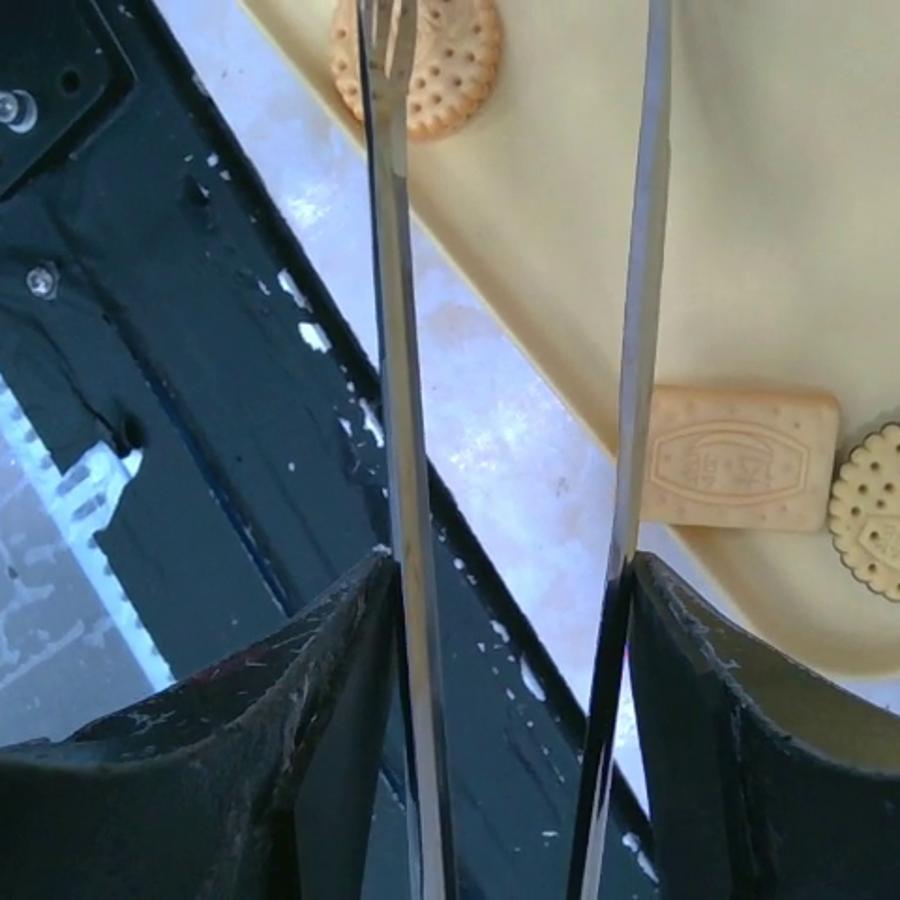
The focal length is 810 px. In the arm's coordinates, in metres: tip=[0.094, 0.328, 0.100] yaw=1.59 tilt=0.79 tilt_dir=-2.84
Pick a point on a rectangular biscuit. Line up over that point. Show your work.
Rectangular biscuit: pixel (741, 449)
Spot straight below the gripper: (601, 493)
Offset right in the image ~ 0.039 m
Offset up in the image ~ 0.016 m
Image right, in the arm's axes = (cos(yaw), sin(yaw)) = (cos(1.59), sin(1.59)) = (-0.019, 1.000)
Image up, in the arm's axes = (-sin(yaw), cos(yaw)) = (-1.000, -0.019)
Move = offset right * image right + offset up * image up = 0.039 * (-0.019, 1.000) + 0.016 * (-1.000, -0.019) = (-0.017, 0.039) m
Goal = tip + move = (0.094, 0.328) + (-0.017, 0.039) = (0.077, 0.367) m
Length of the move = sqrt((-0.017)**2 + 0.039**2) = 0.043 m
Lined up already (within 0.02 m)? 0.043 >= 0.02, so no
